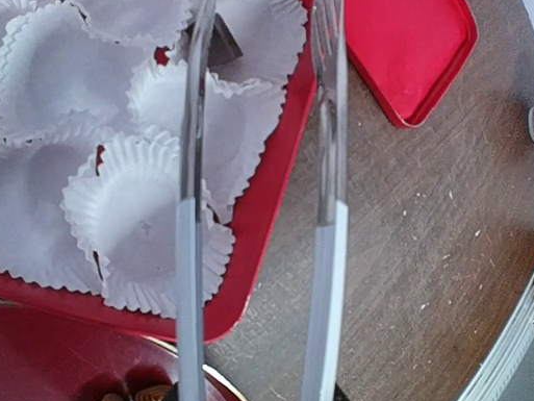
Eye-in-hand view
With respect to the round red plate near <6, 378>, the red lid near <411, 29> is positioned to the right in the frame.
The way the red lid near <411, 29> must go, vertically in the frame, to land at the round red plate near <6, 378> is down.
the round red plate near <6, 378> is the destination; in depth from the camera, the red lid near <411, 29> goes closer
